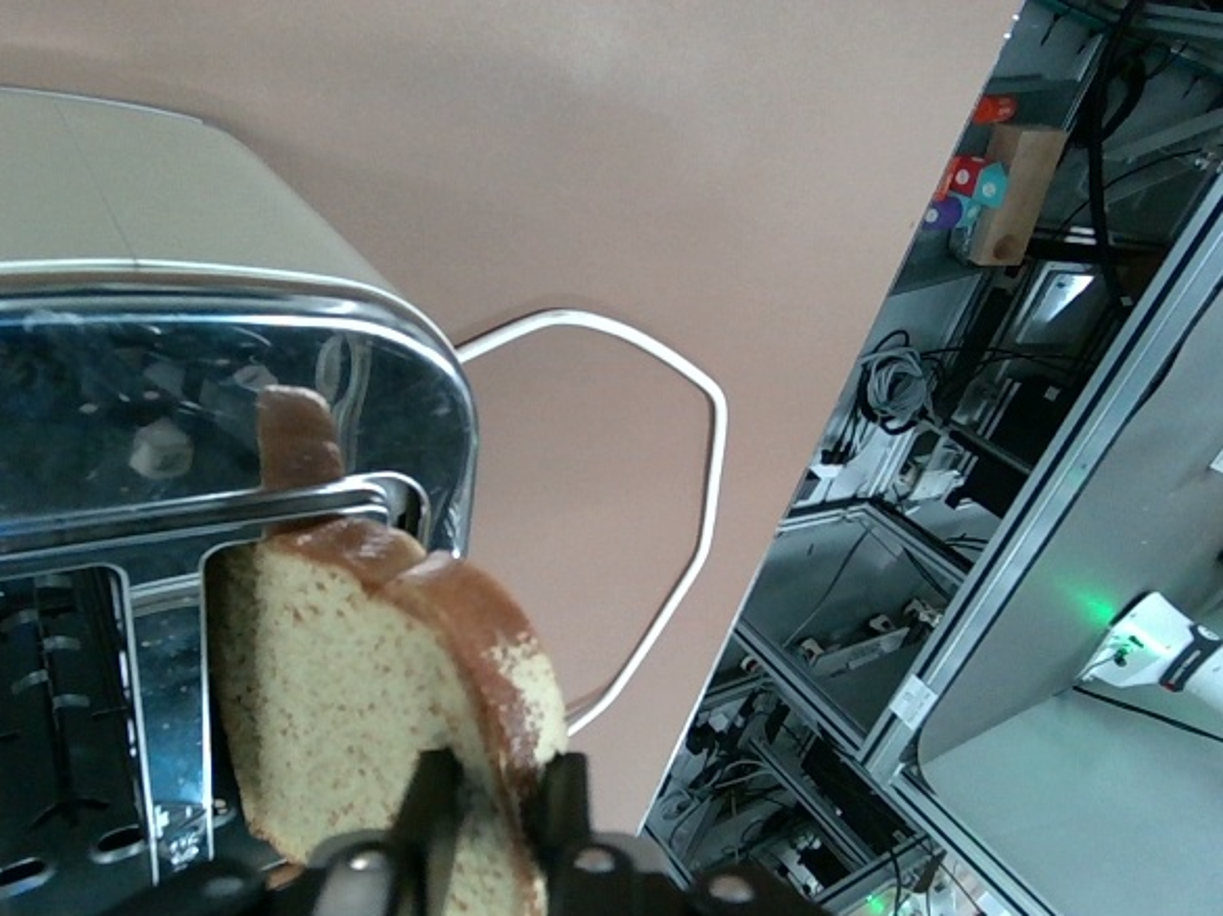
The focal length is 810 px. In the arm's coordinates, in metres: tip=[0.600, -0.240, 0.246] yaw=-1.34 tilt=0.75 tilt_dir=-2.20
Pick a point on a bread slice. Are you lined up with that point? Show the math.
Bread slice: at (377, 699)
Spot straight below the gripper: (204, 337)
Gap right in the picture ~ -0.014 m (as if seen from straight overhead; perspective puts the point's pixel right of the landing spot)
Gap up in the picture ~ 0.010 m (as if seen from straight overhead; perspective puts the point's pixel below the landing spot)
Picture right, in the arm's axes = (cos(yaw), sin(yaw)) = (cos(-1.34), sin(-1.34)) = (0.229, -0.973)
Picture up, in the arm's axes = (-sin(yaw), cos(yaw)) = (0.973, 0.229)
Move = gap right * picture right + gap up * picture up = -0.014 * (0.229, -0.973) + 0.010 * (0.973, 0.229) = (0.007, 0.016) m
Target = tip + move = (0.600, -0.240) + (0.007, 0.016) = (0.607, -0.224) m
Length of the move = sqrt(0.007**2 + 0.016**2) = 0.017 m
Lined up (within 0.02 m)? 0.017 < 0.02, so yes
